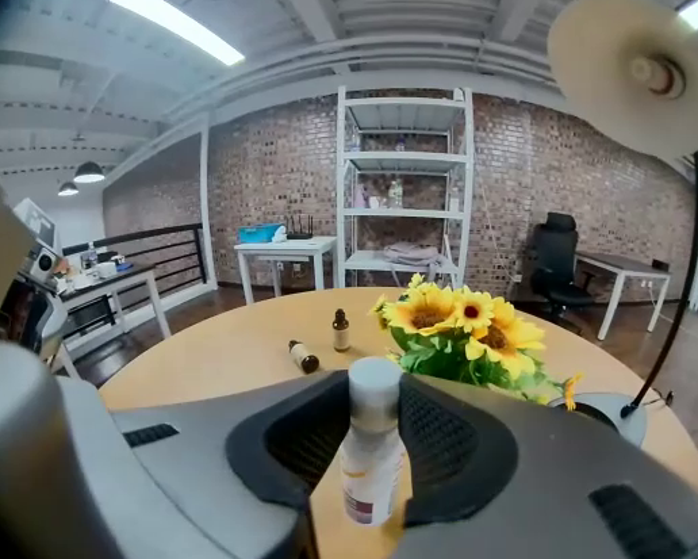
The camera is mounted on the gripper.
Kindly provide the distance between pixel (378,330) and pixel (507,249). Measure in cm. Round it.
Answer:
218 cm
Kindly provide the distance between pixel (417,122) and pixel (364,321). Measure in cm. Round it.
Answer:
193 cm
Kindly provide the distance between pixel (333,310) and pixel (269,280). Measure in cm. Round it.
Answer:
244 cm
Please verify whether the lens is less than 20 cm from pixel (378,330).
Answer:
no
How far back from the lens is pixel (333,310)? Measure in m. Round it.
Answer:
0.55 m
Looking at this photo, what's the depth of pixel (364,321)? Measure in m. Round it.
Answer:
0.48 m
